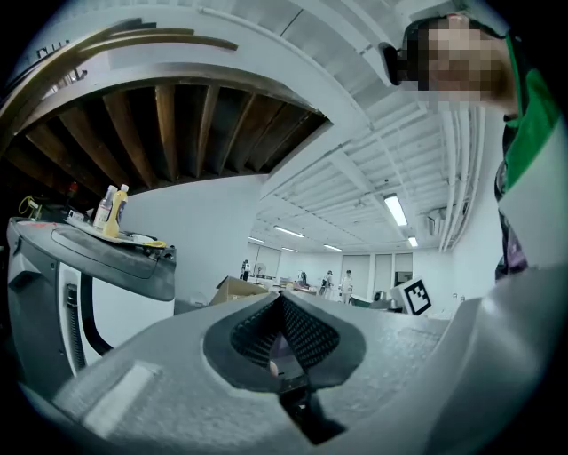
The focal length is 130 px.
point column 176, row 300 distance from viewpoint ... 112 cm
larger camera distance point column 219, row 160 or point column 172, row 287 ... point column 219, row 160
point column 220, row 117 camera distance ... 80 cm
